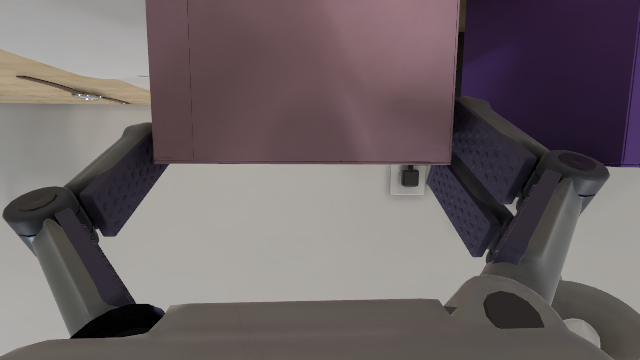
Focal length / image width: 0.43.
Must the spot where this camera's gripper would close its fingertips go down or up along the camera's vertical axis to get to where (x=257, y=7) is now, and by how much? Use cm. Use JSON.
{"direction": "up", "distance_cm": 3.8}

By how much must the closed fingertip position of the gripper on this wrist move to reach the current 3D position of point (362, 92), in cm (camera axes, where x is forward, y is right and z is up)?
(-3.4, 2.0, 1.2)

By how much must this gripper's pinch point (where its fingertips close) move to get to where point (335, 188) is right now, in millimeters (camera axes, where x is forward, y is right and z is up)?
(556, 43, -37)

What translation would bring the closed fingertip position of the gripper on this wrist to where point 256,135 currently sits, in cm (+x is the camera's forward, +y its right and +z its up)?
(-3.4, -1.5, -0.2)

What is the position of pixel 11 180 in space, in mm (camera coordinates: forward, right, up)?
(650, -698, -1)

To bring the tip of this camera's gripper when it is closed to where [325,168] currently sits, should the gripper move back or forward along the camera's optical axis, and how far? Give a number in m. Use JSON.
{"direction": "forward", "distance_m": 0.550}

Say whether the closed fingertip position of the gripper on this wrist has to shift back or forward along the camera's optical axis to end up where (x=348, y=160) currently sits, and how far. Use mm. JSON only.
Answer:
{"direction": "back", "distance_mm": 32}

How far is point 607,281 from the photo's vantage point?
2.441ft

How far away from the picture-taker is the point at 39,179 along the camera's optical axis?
652mm

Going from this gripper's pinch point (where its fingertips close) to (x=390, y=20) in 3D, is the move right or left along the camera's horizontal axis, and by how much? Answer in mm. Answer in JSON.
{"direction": "right", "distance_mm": 29}

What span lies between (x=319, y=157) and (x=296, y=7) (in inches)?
1.89

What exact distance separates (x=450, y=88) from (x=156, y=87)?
0.096 metres

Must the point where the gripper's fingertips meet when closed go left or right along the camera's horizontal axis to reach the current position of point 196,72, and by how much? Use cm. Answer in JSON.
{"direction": "left", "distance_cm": 3.3}

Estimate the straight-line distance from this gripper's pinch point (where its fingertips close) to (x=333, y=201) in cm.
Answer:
56.5

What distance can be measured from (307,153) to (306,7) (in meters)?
0.046

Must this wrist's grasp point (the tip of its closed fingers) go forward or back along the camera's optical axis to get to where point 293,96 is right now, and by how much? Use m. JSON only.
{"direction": "back", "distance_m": 0.035}

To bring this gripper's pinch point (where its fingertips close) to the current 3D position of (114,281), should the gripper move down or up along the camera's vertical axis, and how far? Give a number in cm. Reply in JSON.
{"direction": "down", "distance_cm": 3.8}

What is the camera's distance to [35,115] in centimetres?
63.7

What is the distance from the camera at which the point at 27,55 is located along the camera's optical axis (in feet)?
0.796

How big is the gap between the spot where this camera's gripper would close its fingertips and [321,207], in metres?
0.566
